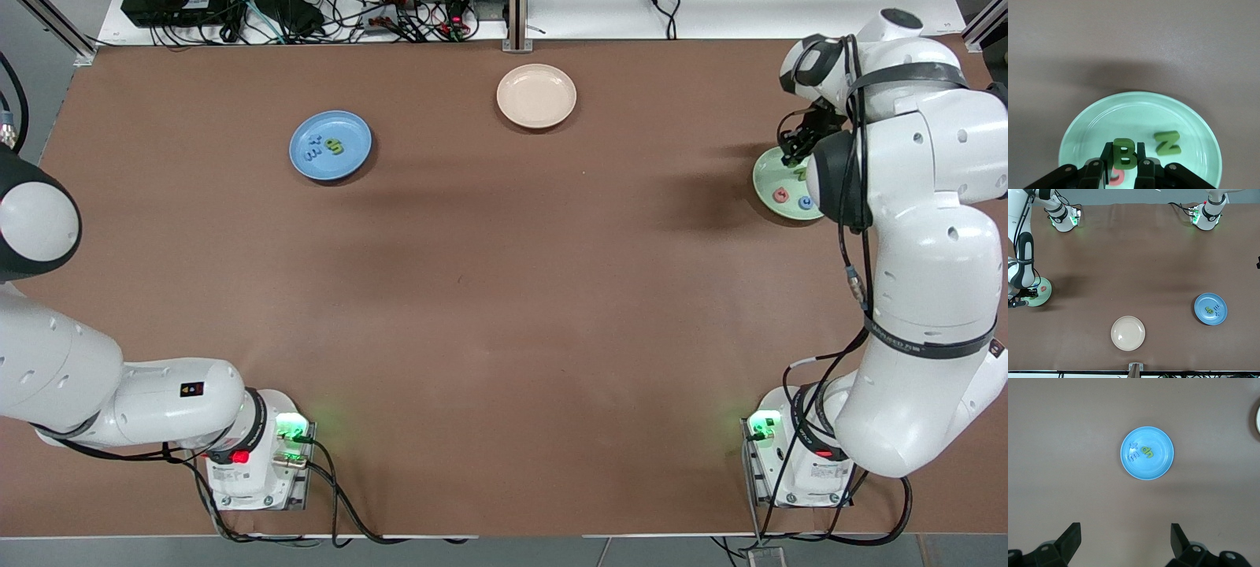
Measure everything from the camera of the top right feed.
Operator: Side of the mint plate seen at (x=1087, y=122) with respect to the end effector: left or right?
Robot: left
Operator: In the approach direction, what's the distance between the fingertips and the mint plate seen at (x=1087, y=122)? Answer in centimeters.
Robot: 3.3
